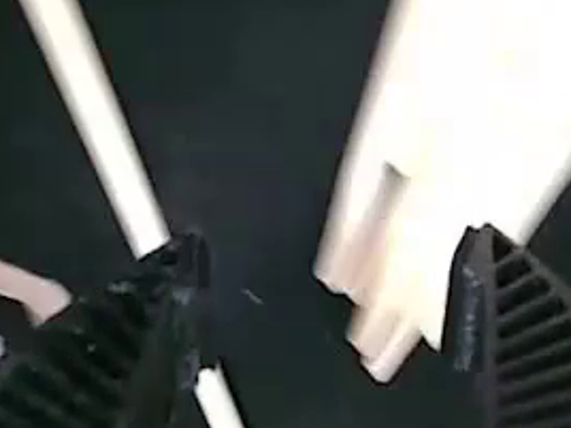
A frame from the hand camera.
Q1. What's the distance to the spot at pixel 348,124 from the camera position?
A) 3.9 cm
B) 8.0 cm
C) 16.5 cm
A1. C)

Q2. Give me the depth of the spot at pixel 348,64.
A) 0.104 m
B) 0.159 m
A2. B)

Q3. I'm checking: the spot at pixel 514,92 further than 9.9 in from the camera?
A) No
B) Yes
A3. A)

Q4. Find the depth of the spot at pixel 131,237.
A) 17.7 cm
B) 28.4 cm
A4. A)

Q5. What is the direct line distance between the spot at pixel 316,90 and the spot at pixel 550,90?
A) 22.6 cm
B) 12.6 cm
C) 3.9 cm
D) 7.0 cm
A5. C)

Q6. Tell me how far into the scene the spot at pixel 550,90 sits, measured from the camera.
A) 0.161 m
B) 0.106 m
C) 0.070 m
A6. A)

